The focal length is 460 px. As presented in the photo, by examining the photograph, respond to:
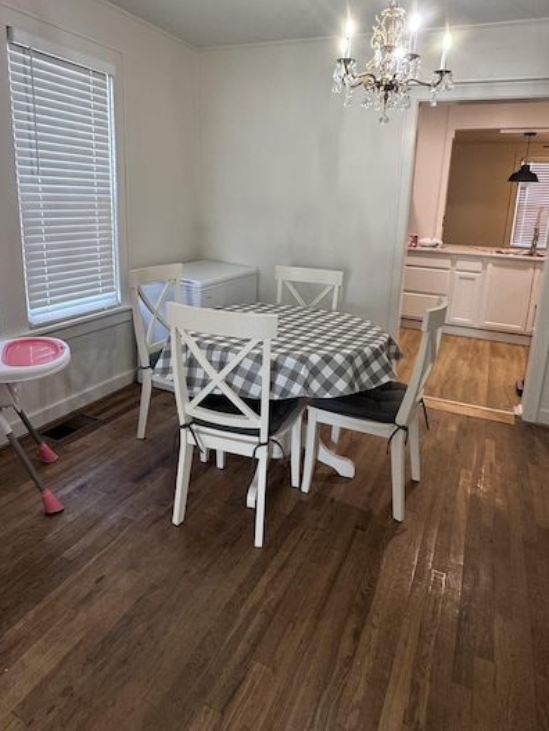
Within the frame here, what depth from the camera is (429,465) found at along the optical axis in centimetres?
270

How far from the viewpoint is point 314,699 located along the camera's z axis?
150cm

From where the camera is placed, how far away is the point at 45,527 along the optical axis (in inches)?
84.1

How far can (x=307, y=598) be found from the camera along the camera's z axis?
183cm

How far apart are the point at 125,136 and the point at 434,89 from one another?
81.4 inches

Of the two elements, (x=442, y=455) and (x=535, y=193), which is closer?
(x=442, y=455)

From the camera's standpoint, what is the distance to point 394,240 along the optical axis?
326cm

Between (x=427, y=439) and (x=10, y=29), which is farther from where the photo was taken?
(x=427, y=439)

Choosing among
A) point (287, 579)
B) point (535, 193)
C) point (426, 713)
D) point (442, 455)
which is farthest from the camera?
point (535, 193)

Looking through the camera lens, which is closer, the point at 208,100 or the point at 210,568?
the point at 210,568

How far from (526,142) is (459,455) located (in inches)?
189

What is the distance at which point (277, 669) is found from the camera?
158 centimetres

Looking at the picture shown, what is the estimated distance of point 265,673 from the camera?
1570 millimetres

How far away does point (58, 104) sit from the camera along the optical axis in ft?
8.32

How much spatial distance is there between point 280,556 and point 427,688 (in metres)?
0.67

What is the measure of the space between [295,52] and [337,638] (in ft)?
11.5

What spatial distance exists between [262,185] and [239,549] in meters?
2.69

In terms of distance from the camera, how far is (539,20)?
2468mm

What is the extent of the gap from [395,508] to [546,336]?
1719 millimetres

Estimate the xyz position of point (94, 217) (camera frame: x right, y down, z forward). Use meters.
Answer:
(-1.18, -1.00, 2.96)

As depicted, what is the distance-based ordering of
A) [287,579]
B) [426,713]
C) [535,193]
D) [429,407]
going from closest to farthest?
[426,713], [287,579], [429,407], [535,193]

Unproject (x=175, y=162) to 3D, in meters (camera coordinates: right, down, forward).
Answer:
(-0.78, -1.63, 3.47)

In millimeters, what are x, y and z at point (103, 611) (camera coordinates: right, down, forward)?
(-594, 831, 1764)
